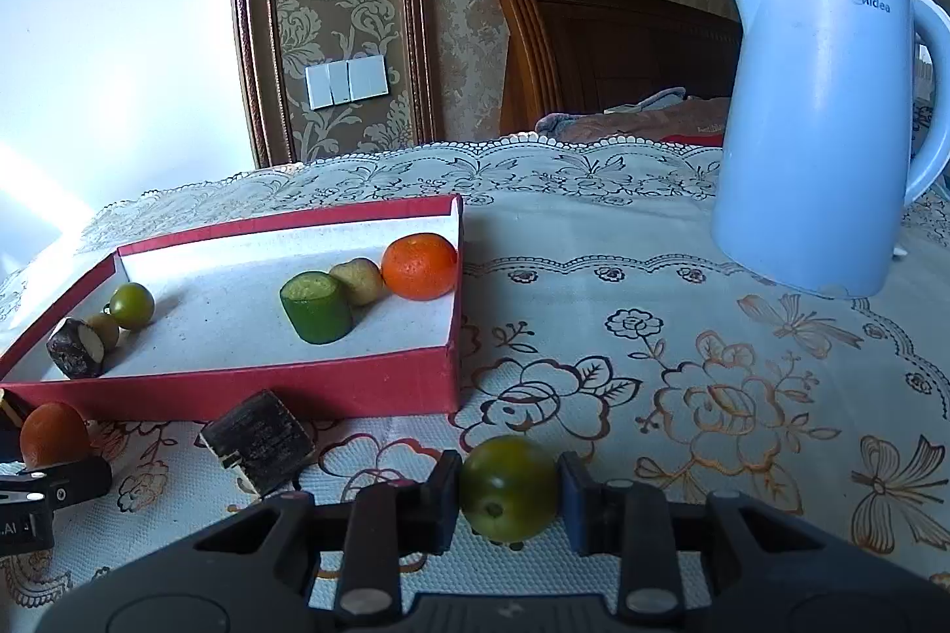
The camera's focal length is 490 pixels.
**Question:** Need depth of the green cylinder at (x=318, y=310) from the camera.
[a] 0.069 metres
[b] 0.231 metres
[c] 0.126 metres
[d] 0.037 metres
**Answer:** [b]

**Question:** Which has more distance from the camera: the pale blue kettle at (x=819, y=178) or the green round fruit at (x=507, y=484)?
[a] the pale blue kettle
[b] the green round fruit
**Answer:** [a]

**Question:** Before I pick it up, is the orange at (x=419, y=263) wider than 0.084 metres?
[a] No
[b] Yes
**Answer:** [a]

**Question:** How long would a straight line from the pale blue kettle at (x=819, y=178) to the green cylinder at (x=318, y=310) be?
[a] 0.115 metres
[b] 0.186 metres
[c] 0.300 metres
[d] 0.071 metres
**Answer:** [c]

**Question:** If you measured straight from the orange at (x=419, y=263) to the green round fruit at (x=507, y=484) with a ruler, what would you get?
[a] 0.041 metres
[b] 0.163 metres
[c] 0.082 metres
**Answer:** [b]

